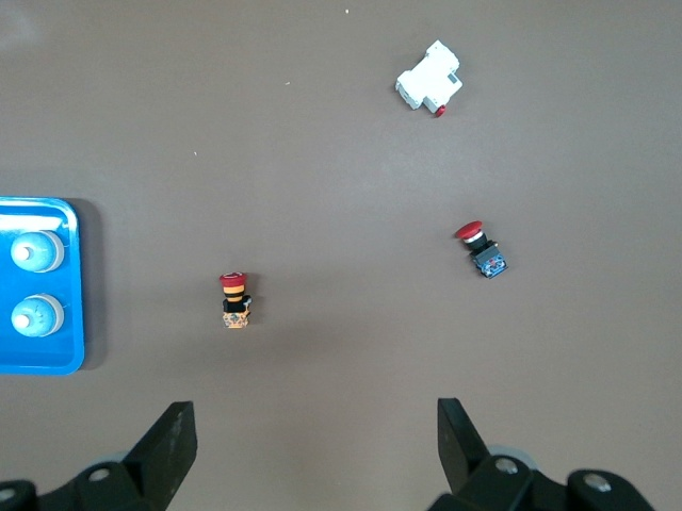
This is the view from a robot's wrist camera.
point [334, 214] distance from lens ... 60 centimetres
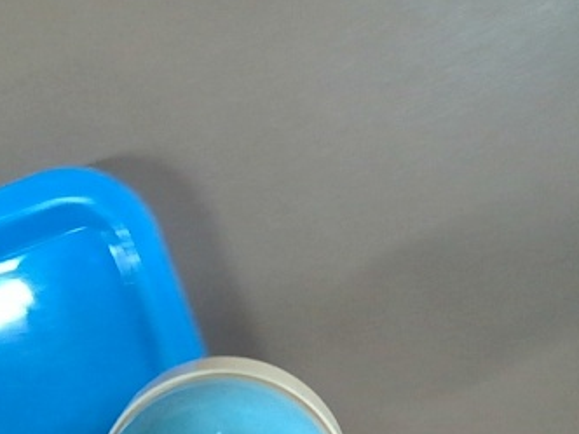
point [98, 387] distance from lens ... 28 centimetres
